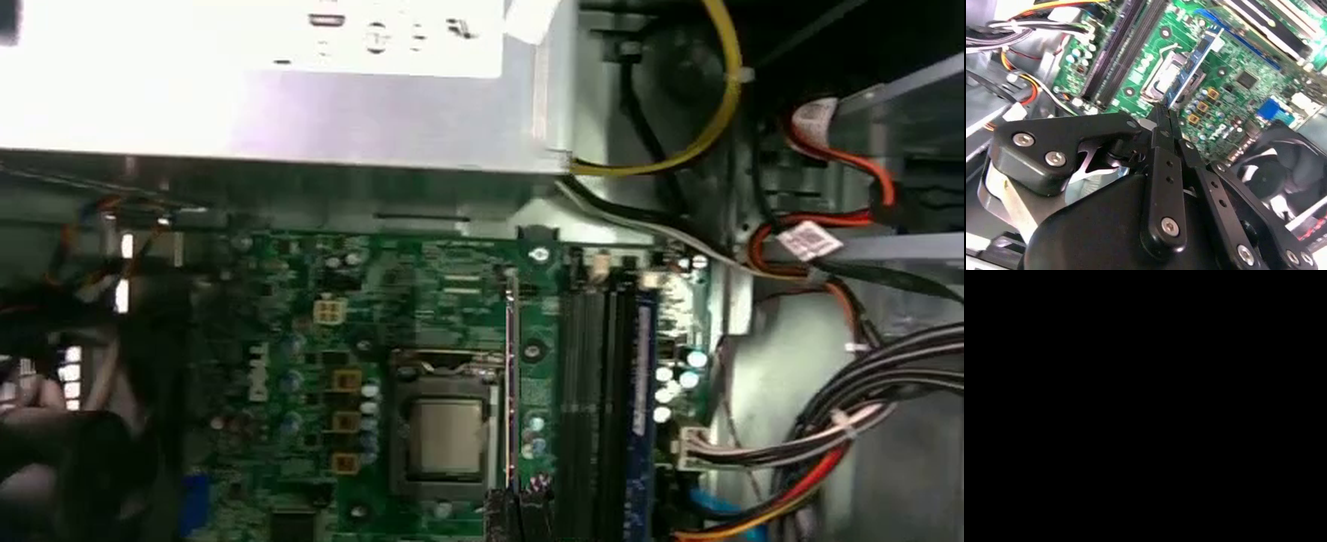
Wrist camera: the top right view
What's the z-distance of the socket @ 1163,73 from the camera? 24.5 cm.
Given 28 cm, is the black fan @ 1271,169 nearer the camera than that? Yes.
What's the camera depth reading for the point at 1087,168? 10.5 cm.
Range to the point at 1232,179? 11.8 cm.
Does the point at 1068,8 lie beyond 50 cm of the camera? No.
